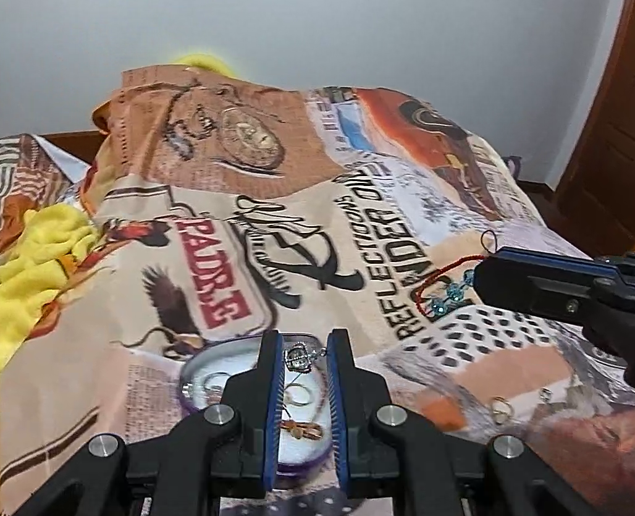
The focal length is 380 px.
### From the camera's point of view, is the spot at (96, 199) or the spot at (537, 355) farther away?
The spot at (96, 199).

### From the camera's point of view, is the spot at (213, 112) or the spot at (18, 144) farther away?
The spot at (18, 144).

### From the camera's point of view, is the spot at (195, 227) or the spot at (553, 415) farther away?
The spot at (195, 227).

### How far from the camera would you say the spot at (74, 355) is?
Approx. 22.9 centimetres.

### I need the actual distance from the spot at (96, 199) to the spot at (553, 415), not the on-screen one.
Approx. 64.1 centimetres.

